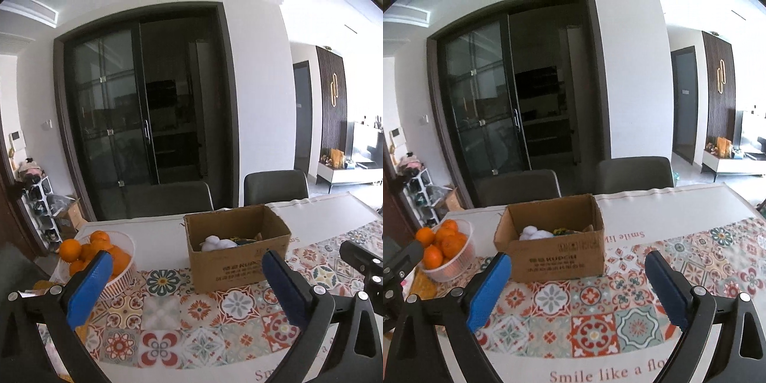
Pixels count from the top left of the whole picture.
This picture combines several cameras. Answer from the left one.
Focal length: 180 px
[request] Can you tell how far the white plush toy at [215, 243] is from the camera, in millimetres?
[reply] 425
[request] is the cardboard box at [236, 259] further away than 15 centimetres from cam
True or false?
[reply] True.
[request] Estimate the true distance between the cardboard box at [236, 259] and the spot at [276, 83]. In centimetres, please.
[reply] 156.1
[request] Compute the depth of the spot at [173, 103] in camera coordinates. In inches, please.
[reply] 76.8
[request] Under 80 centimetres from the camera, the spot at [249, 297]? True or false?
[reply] True.
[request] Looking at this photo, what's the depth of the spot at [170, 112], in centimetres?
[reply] 205.0
